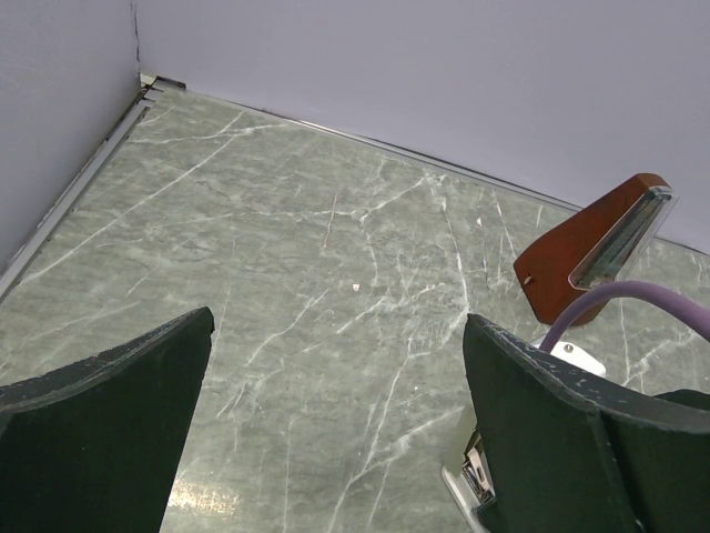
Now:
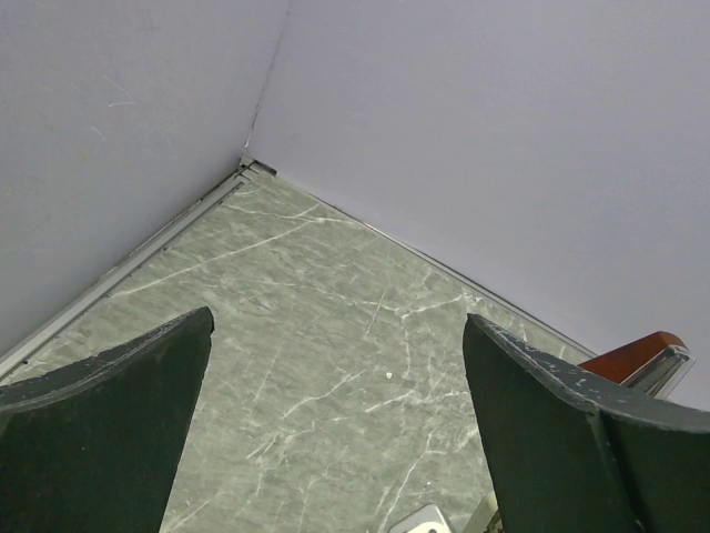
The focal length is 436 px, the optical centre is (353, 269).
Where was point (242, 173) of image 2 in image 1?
[145, 96]
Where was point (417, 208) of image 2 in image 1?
[354, 89]
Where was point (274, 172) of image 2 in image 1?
[183, 86]
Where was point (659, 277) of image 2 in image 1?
[634, 107]
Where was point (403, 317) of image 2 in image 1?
[361, 218]
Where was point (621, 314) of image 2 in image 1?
[597, 158]
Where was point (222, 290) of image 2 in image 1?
[149, 242]
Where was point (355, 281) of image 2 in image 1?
[301, 192]
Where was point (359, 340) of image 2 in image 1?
[317, 257]
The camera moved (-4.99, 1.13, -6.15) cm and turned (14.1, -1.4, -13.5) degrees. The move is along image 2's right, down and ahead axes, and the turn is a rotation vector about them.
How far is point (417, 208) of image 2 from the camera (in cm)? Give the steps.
In image 1: (354, 89)
Lens distortion: small
With the camera's turn undone = (354, 89) rotated by (-14.1, 1.4, 13.5) degrees = (391, 210)
Parallax in x = 391 − 417 = -26 px
Pixels from centre = 391 − 353 = 38 px
Depth = (focal length × move right − pixels from centre × move ahead) / parallax = (436 × (-4.99) − 38 × (-6.15)) / (-26) = (-2175.64 − (-233.7)) / (-26) = -1941.94 / (-26) = 74.7 cm
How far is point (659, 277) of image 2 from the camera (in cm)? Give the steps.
In image 1: (634, 107)
Lens distortion: small
With the camera's turn undone = (634, 107) rotated by (-14.1, 1.4, 13.5) degrees = (655, 286)
Parallax in y = 286 − 277 = 9 px, too small to triangulate
Depth ≈ 71.3 cm
